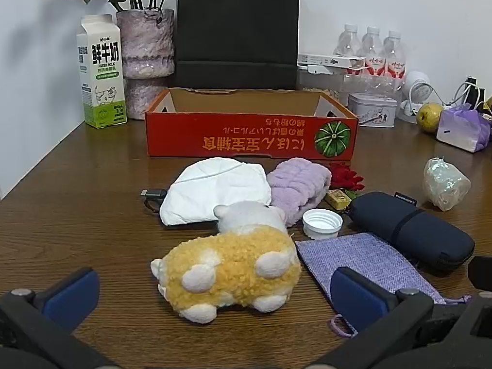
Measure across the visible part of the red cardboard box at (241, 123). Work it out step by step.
Actual size: about 32.2 cm
Endpoints: (145, 121), (357, 126)
Size in the image = sqrt((357 - 145)^2 + (126 - 121)^2) = 212 px
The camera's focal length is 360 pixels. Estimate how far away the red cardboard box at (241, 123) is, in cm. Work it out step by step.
Distance = focal length * actual size / size in the image = 360 * 32.2 / 212 = 54.7 cm
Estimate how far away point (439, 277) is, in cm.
27.9
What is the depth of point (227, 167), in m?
0.383
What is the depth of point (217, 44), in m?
0.709
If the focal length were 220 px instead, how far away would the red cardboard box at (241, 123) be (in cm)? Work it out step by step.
Distance = focal length * actual size / size in the image = 220 * 32.2 / 212 = 33.4 cm
